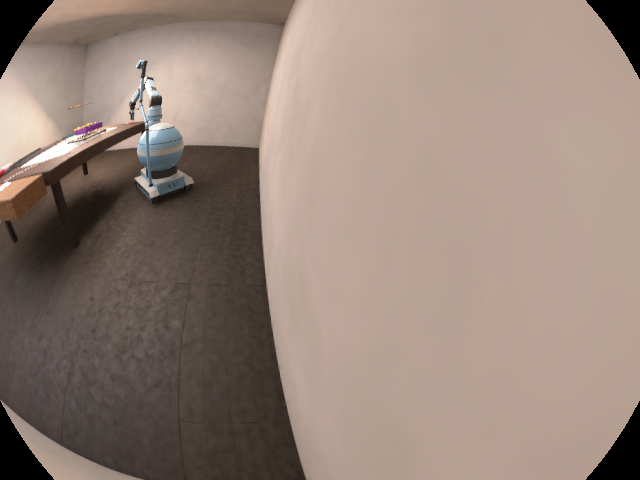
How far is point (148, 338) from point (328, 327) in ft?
3.553

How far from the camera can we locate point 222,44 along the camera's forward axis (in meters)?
2.473

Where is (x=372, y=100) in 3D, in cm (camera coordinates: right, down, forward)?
(6.6, -17.6, 22.7)

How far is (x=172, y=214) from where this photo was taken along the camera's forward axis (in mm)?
1666

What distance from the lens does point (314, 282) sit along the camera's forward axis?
424 millimetres

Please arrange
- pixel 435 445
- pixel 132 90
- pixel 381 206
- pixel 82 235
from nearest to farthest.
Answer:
pixel 435 445, pixel 381 206, pixel 82 235, pixel 132 90

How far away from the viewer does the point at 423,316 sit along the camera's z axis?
0.156 metres

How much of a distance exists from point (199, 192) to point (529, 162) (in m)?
2.519

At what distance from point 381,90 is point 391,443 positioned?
1.348ft

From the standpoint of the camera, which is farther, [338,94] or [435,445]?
[338,94]

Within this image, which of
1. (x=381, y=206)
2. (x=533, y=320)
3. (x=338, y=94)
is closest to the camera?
(x=533, y=320)

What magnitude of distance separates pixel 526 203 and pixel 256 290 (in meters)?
1.345

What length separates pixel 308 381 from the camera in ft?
1.486

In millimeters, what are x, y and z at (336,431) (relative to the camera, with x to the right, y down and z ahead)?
(31, 354, 287)

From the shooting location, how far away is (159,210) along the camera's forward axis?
5.453 feet

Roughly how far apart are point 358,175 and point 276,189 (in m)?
0.798

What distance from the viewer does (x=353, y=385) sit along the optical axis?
252 millimetres

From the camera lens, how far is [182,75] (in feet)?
8.523

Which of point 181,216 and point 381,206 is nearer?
point 381,206

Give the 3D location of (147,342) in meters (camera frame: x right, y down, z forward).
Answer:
(-0.895, 0.532, 0.776)

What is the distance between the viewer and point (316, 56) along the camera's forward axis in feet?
1.534

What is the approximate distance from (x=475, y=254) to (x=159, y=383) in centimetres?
119.7

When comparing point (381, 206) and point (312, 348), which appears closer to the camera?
point (381, 206)
